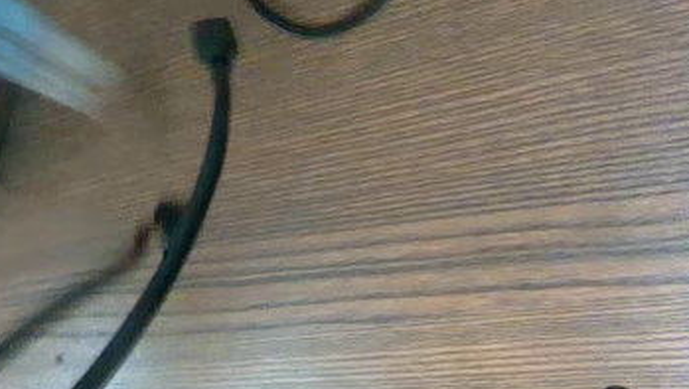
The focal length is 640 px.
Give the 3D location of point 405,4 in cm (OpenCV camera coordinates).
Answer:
(1.9, -6.0, 20.4)

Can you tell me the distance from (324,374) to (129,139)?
0.400 feet

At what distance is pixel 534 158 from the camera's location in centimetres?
20.6

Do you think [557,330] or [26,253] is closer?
[557,330]

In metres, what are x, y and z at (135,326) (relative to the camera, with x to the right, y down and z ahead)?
(-0.093, 0.059, 0.280)

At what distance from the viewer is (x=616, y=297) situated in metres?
0.211

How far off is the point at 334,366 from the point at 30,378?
16.8 cm

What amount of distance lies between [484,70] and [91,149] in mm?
160

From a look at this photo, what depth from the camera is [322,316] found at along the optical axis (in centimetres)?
24.8

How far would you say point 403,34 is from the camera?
8.13 inches

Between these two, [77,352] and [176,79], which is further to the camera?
[77,352]

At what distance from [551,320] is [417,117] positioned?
0.081 meters

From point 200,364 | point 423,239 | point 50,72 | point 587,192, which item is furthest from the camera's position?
point 200,364

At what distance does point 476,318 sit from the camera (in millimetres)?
228

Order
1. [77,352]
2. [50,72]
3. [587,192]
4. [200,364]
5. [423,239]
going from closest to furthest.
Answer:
[587,192] → [423,239] → [50,72] → [200,364] → [77,352]

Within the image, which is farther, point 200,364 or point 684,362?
point 200,364

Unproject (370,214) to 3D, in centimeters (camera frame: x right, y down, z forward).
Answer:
(0.9, 0.7, 22.9)

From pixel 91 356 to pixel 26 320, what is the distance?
0.039 meters

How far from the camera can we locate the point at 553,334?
0.221 metres

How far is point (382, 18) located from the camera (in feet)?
0.680

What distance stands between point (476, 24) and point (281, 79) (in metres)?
0.068

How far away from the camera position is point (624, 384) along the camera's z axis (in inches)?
8.63

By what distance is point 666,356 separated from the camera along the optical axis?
0.212 metres
